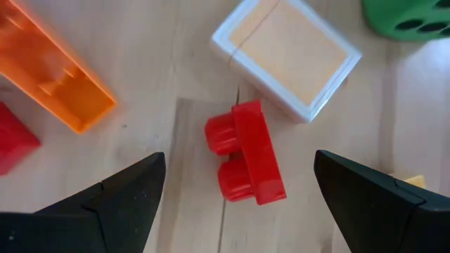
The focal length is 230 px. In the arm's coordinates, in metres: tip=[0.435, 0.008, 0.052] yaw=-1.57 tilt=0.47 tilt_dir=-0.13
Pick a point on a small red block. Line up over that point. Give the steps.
Small red block: at (245, 161)
Going straight down, the gripper lands at: (236, 160)
Gap right in the picture ≈ 0.005 m
Gap up in the picture ≈ 0.000 m
Picture right, in the arm's axes = (cos(yaw), sin(yaw)) = (cos(-1.57), sin(-1.57)) = (0.001, -1.000)
Picture up, in the arm's axes = (-sin(yaw), cos(yaw)) = (1.000, 0.001)
Move = gap right × picture right + gap up × picture up = 0.005 × (0.001, -1.000) + 0.000 × (1.000, 0.001) = (0.000, -0.005) m
Goal = tip + move = (0.435, 0.008) + (0.000, -0.005) = (0.435, 0.003) m
Length of the move = √(0.000² + (-0.005)²) = 0.005 m
Lined up to begin with (within 0.02 m)? 0.005 < 0.02, so yes
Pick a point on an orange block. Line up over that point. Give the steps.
Orange block: at (57, 67)
Going straight down, the gripper lands at: (236, 160)
Gap right in the picture ≈ -0.107 m
Gap up in the picture ≈ 0.055 m
Picture right, in the arm's axes = (cos(yaw), sin(yaw)) = (cos(-1.57), sin(-1.57)) = (0.001, -1.000)
Picture up, in the arm's axes = (-sin(yaw), cos(yaw)) = (1.000, 0.001)
Move = gap right × picture right + gap up × picture up = -0.107 × (0.001, -1.000) + 0.055 × (1.000, 0.001) = (0.055, 0.107) m
Goal = tip + move = (0.435, 0.008) + (0.055, 0.107) = (0.490, 0.115) m
Length of the move = √(0.055² + 0.107²) = 0.120 m
Lined up to begin with (within 0.02 m)? 0.120 ≥ 0.02, so no
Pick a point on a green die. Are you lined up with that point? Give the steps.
Green die: at (407, 17)
Going straight down, the gripper lands at: (236, 160)
Gap right in the picture ≈ 0.116 m
Gap up in the picture ≈ 0.097 m
Picture right, in the arm's axes = (cos(yaw), sin(yaw)) = (cos(-1.57), sin(-1.57)) = (0.001, -1.000)
Picture up, in the arm's axes = (-sin(yaw), cos(yaw)) = (1.000, 0.001)
Move = gap right × picture right + gap up × picture up = 0.116 × (0.001, -1.000) + 0.097 × (1.000, 0.001) = (0.097, -0.116) m
Goal = tip + move = (0.435, 0.008) + (0.097, -0.116) = (0.532, -0.108) m
Length of the move = √(0.097² + (-0.116)²) = 0.151 m
Lined up (within 0.02 m)? 0.151 ≥ 0.02, so no
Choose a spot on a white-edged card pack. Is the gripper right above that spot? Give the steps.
White-edged card pack: at (287, 57)
Going straight down, the gripper lands at: (236, 160)
Gap right in the picture ≈ 0.036 m
Gap up in the picture ≈ 0.071 m
Picture right, in the arm's axes = (cos(yaw), sin(yaw)) = (cos(-1.57), sin(-1.57)) = (0.001, -1.000)
Picture up, in the arm's axes = (-sin(yaw), cos(yaw)) = (1.000, 0.001)
Move = gap right × picture right + gap up × picture up = 0.036 × (0.001, -1.000) + 0.071 × (1.000, 0.001) = (0.071, -0.036) m
Goal = tip + move = (0.435, 0.008) + (0.071, -0.036) = (0.506, -0.028) m
Length of the move = √(0.071² + (-0.036)²) = 0.080 m
Lined up (within 0.02 m)? 0.080 ≥ 0.02, so no
